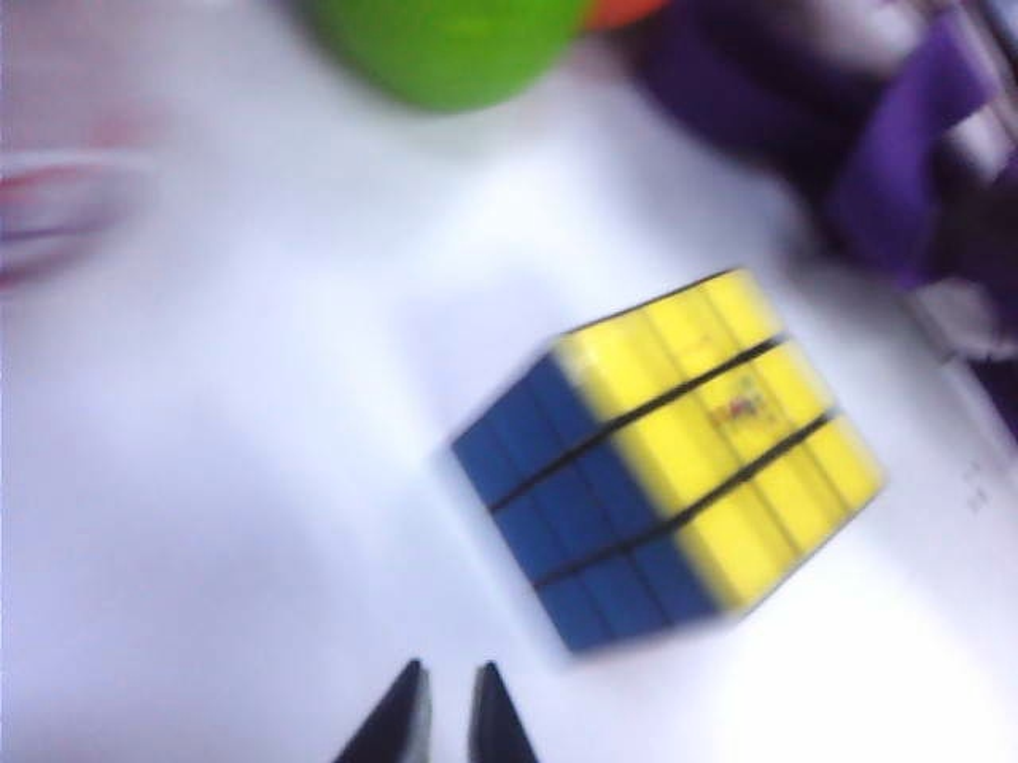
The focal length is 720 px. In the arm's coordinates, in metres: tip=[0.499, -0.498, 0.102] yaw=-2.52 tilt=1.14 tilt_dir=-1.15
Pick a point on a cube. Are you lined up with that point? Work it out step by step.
Cube: at (668, 463)
Going straight down, the gripper lands at: (355, 727)
Gap right in the picture ≈ 0.035 m
Gap up in the picture ≈ 0.037 m
Picture right, in the arm's axes = (cos(yaw), sin(yaw)) = (cos(-2.52), sin(-2.52)) = (-0.813, -0.582)
Picture up, in the arm's axes = (-sin(yaw), cos(yaw)) = (0.582, -0.813)
Move = gap right · picture right + gap up · picture up = 0.035 · (-0.813, -0.582) + 0.037 · (0.582, -0.813) = (-0.007, -0.050) m
Target = tip + move = (0.499, -0.498) + (-0.007, -0.050) = (0.492, -0.548) m
Length of the move = √((-0.007)² + (-0.050)²) = 0.050 m
Lined up (within 0.02 m)? 0.050 ≥ 0.02, so no
